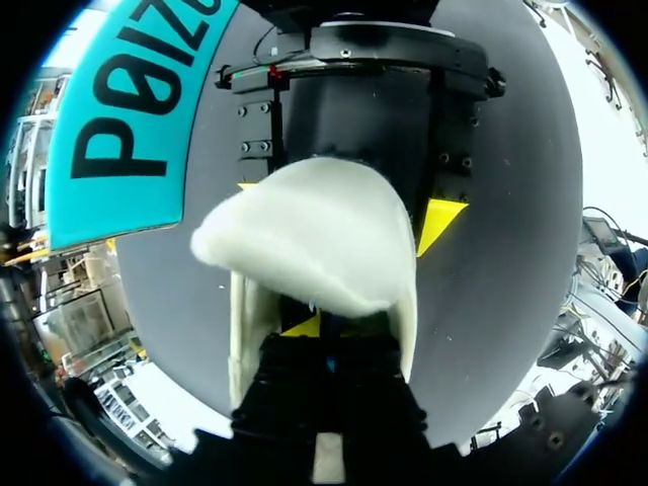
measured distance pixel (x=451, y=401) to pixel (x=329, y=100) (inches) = 12.1
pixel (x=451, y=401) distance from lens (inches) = 5.9
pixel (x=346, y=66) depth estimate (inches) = 3.0
